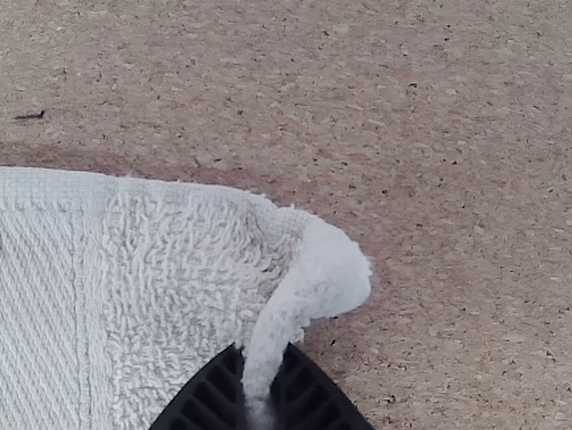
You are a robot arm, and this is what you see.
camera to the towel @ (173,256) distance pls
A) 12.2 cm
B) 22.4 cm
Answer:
A
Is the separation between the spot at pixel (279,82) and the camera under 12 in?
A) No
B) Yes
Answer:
B
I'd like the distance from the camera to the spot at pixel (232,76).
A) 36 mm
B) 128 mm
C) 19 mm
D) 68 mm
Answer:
B
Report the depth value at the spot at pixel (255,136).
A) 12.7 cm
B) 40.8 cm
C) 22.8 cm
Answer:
A
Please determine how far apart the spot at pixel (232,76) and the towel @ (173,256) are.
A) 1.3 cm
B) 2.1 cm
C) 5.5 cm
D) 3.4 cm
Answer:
D
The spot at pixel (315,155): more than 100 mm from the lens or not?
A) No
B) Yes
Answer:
B
